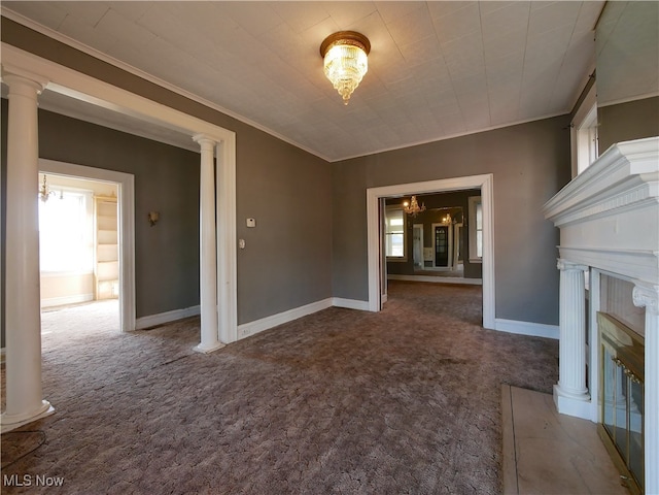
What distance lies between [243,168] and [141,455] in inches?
115

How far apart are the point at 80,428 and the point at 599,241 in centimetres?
322

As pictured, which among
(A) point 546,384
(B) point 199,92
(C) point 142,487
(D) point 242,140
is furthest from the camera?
(D) point 242,140

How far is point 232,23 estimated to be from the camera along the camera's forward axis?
1.90 metres

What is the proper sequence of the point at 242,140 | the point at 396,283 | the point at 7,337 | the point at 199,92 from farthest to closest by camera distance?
the point at 396,283 → the point at 242,140 → the point at 199,92 → the point at 7,337

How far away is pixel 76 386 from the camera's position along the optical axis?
2289mm

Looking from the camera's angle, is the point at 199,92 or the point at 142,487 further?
the point at 199,92

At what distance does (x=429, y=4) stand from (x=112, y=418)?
352 cm

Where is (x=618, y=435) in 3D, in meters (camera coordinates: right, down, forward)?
(1.60, 1.04, 1.49)

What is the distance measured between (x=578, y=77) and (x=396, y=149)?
2.27 m

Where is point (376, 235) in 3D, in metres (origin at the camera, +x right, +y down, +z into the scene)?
(0.82, -0.21, 4.72)

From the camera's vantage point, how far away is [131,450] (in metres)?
1.57

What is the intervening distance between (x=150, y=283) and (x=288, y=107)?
10.6 ft

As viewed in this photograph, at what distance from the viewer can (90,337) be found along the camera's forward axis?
11.4ft

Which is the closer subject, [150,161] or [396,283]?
[150,161]

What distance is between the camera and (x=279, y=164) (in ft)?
13.2

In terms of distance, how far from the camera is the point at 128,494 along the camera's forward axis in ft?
4.22

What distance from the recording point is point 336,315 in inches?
177

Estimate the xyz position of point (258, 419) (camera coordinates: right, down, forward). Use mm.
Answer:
(-485, 1179, 1850)

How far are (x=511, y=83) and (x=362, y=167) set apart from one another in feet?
8.16

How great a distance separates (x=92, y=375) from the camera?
2.48m

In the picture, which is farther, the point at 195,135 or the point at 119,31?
the point at 195,135

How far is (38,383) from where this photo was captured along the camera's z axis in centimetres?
192
